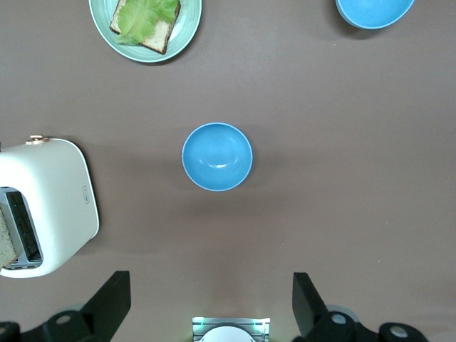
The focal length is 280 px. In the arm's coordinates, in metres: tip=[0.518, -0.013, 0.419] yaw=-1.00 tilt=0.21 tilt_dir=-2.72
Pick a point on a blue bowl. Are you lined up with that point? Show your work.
Blue bowl: at (217, 154)
Where the gripper would land: (231, 144)
Offset right in the image ≈ -0.027 m
Offset up in the image ≈ -0.020 m
Image right, in the arm's axes = (cos(yaw), sin(yaw)) = (cos(-1.00), sin(-1.00)) = (0.540, -0.841)
Image up, in the arm's axes = (-sin(yaw), cos(yaw)) = (0.841, 0.540)
Move = offset right * image right + offset up * image up = -0.027 * (0.540, -0.841) + (-0.020) * (0.841, 0.540) = (-0.031, 0.012) m
Goal = tip + move = (0.518, -0.013) + (-0.031, 0.012) = (0.487, -0.001) m
Distance to move = sqrt((-0.031)^2 + 0.012^2) = 0.033 m
Lined up (within 0.02 m)? 0.033 >= 0.02, so no
